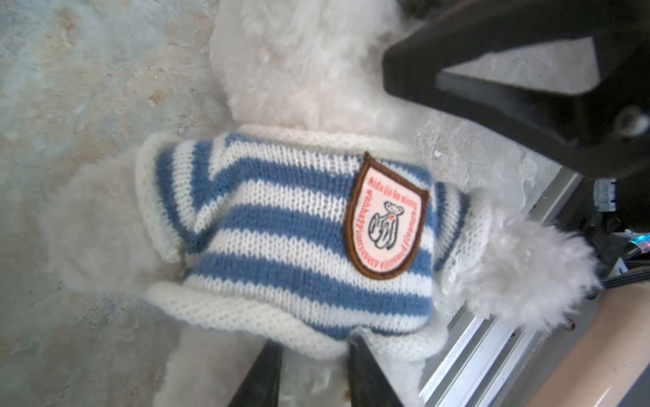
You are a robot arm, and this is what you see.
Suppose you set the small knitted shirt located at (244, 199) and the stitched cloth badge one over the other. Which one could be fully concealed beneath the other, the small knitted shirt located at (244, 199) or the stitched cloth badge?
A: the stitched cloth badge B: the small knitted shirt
A
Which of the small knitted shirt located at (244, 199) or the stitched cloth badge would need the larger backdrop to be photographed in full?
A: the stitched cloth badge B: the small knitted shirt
B
